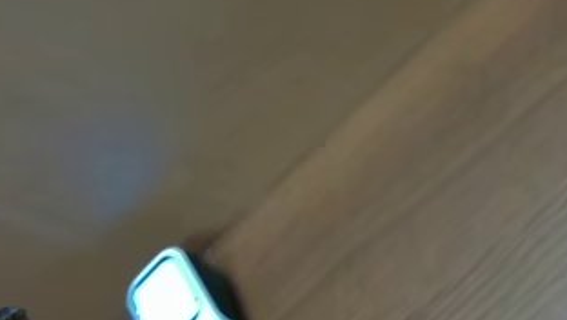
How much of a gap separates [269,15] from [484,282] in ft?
1.102

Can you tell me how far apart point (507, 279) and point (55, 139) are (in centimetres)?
46.8

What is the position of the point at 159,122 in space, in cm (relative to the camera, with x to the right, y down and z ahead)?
(-13.6, -4.2, 65.8)

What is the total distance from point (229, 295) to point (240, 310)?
27mm

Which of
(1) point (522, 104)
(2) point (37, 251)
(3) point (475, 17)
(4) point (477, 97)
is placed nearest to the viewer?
(1) point (522, 104)

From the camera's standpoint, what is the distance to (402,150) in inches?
25.27

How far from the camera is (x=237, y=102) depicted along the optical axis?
67.1 cm

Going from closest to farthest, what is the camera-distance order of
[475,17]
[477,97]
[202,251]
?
1. [477,97]
2. [475,17]
3. [202,251]

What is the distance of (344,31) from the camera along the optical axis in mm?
650

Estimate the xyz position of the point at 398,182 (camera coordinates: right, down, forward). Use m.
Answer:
(0.124, 0.024, 0.624)

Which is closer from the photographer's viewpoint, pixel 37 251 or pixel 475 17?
pixel 475 17

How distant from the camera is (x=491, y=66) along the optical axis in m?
0.605

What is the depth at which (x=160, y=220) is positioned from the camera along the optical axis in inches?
29.66

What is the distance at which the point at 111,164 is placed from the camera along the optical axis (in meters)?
0.677

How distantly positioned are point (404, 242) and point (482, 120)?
0.146 metres

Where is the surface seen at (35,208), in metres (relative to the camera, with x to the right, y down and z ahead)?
(-0.277, 0.053, 0.685)

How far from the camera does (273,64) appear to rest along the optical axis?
25.66 inches

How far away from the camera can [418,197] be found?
599mm

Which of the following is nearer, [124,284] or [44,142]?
[44,142]

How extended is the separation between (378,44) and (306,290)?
0.946 feet

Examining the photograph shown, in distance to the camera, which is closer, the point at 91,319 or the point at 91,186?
the point at 91,186

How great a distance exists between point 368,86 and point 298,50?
0.359 ft

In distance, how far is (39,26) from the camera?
552 mm
